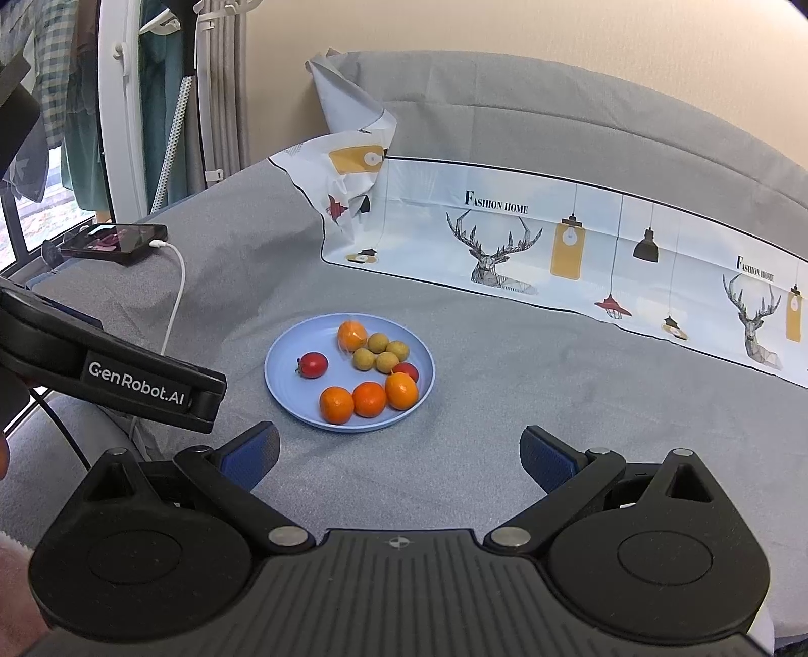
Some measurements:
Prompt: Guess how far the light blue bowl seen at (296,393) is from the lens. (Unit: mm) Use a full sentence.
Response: Along the camera's viewing axis, the light blue bowl seen at (296,393) is 406 millimetres out.

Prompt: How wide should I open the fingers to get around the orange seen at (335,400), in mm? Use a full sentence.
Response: Measured across, the orange seen at (335,400) comes to 34 millimetres.

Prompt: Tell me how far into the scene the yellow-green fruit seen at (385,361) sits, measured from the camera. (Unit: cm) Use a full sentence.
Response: Relative to the camera, the yellow-green fruit seen at (385,361) sits at a depth of 44.1 centimetres.

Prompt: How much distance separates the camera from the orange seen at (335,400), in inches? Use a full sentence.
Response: From where the picture was taken, the orange seen at (335,400) is about 14.5 inches away.

